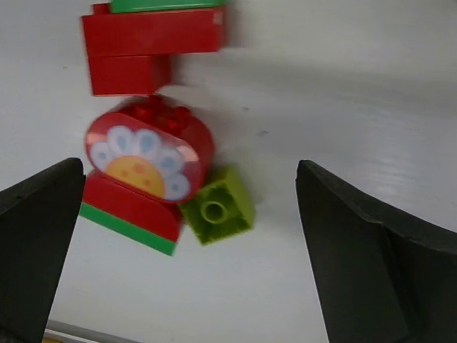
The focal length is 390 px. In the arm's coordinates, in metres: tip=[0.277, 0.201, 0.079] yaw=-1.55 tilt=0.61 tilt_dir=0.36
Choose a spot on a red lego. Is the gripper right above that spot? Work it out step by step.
Red lego: at (151, 146)
Where the gripper would land: (222, 117)
Error right in the picture ≈ -0.029 m
Error up in the picture ≈ -0.007 m
Picture right, in the arm's axes = (cos(yaw), sin(yaw)) = (cos(-1.55), sin(-1.55)) = (0.021, -1.000)
Picture up, in the arm's axes = (-sin(yaw), cos(yaw)) = (1.000, 0.021)
Move = error right · picture right + error up · picture up = -0.029 · (0.021, -1.000) + (-0.007) · (1.000, 0.021) = (-0.008, 0.029) m
Target = tip + move = (0.277, 0.201) + (-0.008, 0.029) = (0.269, 0.230) m
Distance to move = √((-0.008)² + 0.029²) = 0.030 m
Lined up (within 0.02 m)? 0.030 ≥ 0.02, so no
